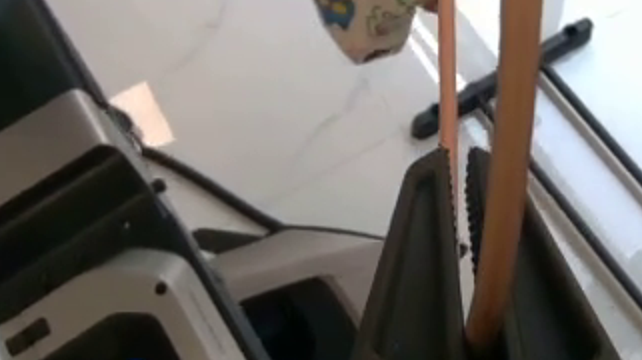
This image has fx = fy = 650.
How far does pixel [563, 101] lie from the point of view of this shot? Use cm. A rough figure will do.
115 cm
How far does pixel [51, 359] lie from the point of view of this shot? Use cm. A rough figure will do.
40 cm
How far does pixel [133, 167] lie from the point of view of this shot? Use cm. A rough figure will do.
44 cm
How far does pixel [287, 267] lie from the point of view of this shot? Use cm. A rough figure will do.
88 cm
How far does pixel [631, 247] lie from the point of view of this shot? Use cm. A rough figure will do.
104 cm
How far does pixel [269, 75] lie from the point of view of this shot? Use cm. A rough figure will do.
123 cm
